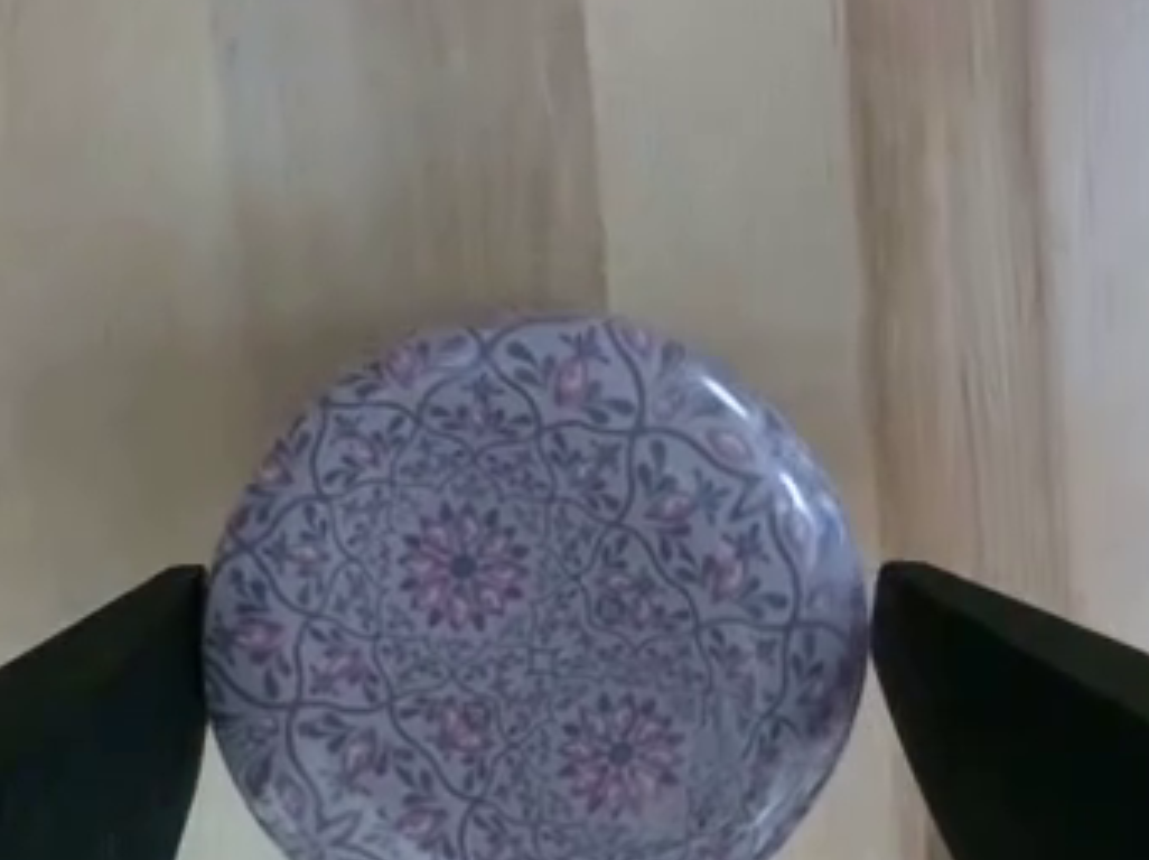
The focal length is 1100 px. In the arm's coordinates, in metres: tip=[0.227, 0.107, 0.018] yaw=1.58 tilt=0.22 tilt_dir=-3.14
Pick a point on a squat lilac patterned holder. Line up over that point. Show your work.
Squat lilac patterned holder: pixel (535, 629)
Where the gripper would land: (576, 628)
Offset right in the image ≈ -0.005 m
Offset up in the image ≈ 0.003 m
Image right, in the arm's axes = (cos(yaw), sin(yaw)) = (cos(1.58), sin(1.58)) = (-0.009, 1.000)
Image up, in the arm's axes = (-sin(yaw), cos(yaw)) = (-1.000, -0.009)
Move = offset right · image right + offset up · image up = -0.005 · (-0.009, 1.000) + 0.003 · (-1.000, -0.009) = (-0.003, -0.005) m
Target = tip + move = (0.227, 0.107) + (-0.003, -0.005) = (0.224, 0.102) m
Distance to move = √((-0.003)² + (-0.005)²) = 0.006 m
Lined up already (within 0.02 m)? 0.006 < 0.02, so yes
